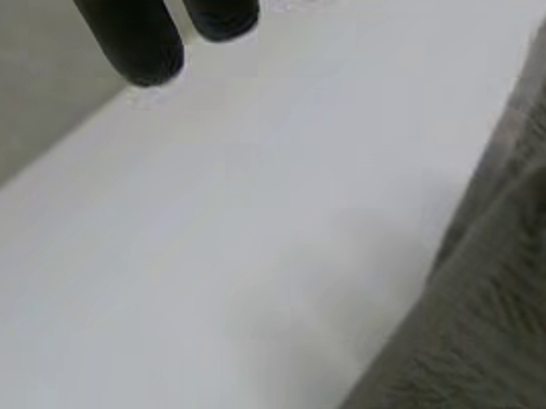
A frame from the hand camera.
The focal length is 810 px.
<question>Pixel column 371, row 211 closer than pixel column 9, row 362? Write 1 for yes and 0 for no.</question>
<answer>1</answer>
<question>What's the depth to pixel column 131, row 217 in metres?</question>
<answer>Around 0.480 m.</answer>
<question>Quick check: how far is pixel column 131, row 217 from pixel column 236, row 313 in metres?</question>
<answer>Estimated: 0.148 m.</answer>
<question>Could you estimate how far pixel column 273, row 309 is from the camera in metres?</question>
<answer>It's 0.339 m away.</answer>
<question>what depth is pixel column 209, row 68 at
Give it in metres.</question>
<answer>Approximately 0.580 m.</answer>
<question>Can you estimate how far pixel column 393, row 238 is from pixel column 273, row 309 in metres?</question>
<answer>Best guess: 0.059 m.</answer>
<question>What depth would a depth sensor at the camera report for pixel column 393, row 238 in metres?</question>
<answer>About 0.319 m.</answer>
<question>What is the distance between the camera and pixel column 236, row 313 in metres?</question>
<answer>Approximately 0.352 m.</answer>
